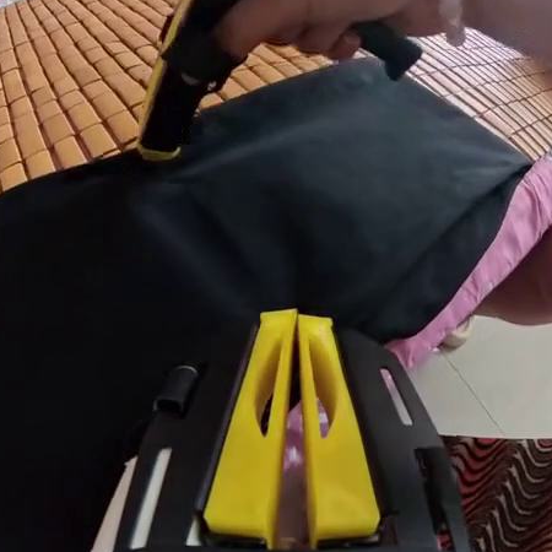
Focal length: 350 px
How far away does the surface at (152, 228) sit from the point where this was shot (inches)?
9.2
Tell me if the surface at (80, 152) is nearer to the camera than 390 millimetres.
Yes.
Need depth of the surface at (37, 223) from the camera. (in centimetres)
22.4
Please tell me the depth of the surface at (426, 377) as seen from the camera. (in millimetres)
843
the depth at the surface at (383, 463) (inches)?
2.6
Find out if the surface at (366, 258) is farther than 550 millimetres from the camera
No.
